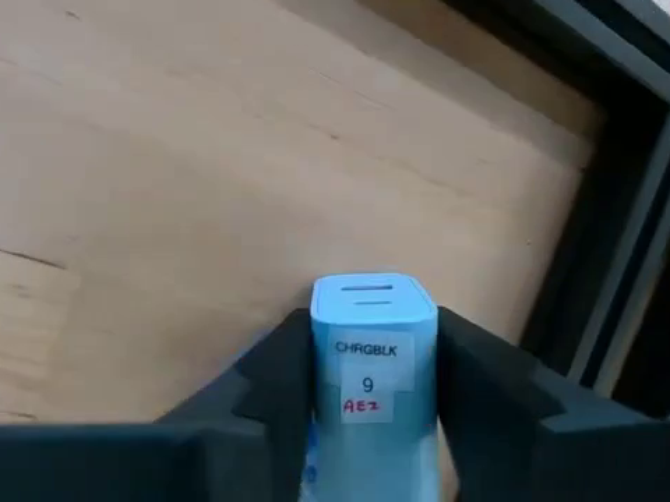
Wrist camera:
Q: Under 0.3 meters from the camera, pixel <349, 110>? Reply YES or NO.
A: YES
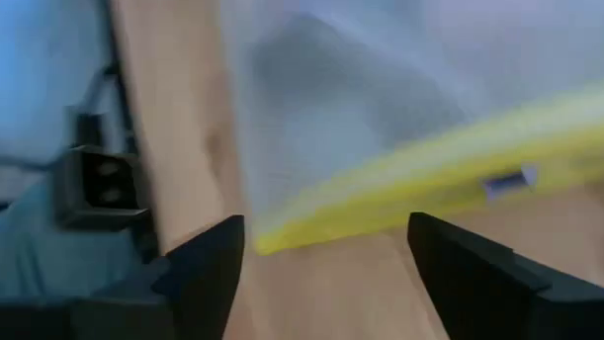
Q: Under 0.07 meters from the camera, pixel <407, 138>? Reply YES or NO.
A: NO
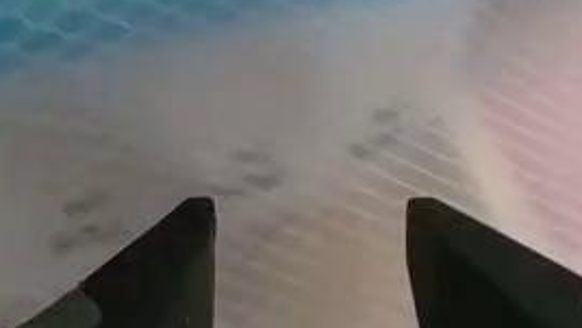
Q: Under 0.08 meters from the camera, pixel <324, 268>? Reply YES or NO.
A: NO
